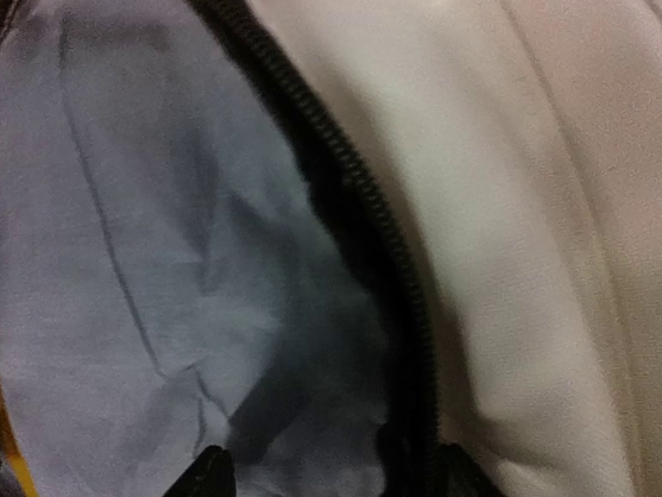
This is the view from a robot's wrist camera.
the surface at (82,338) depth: 107 mm
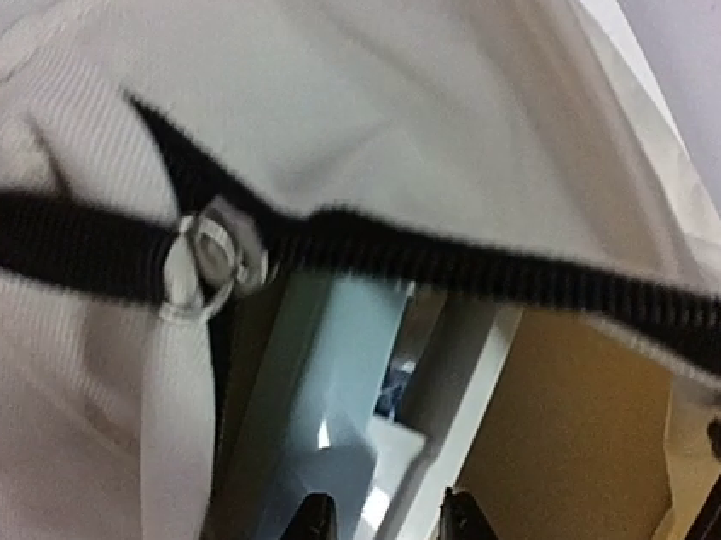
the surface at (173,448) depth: 77 mm
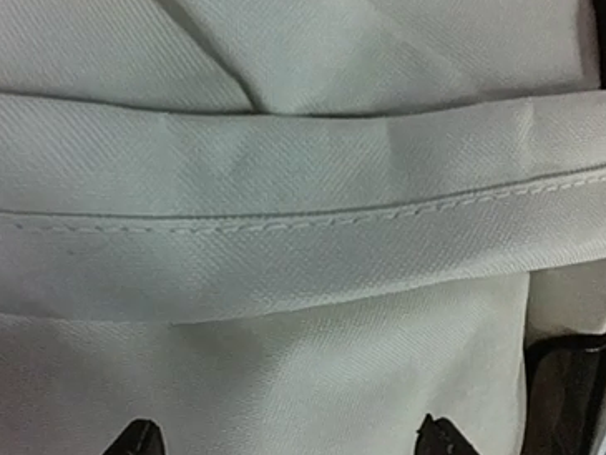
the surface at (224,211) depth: 115 mm
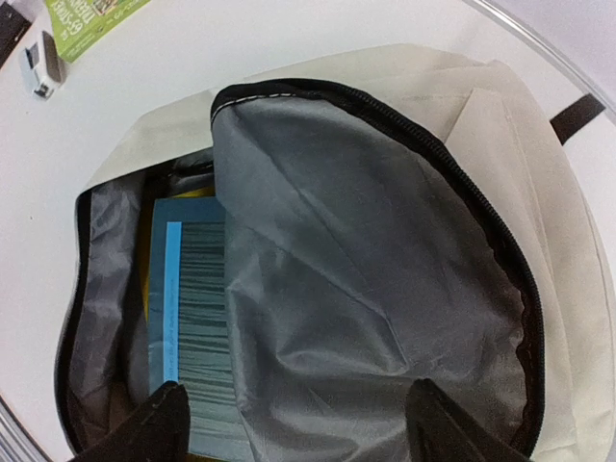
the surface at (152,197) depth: 229 mm
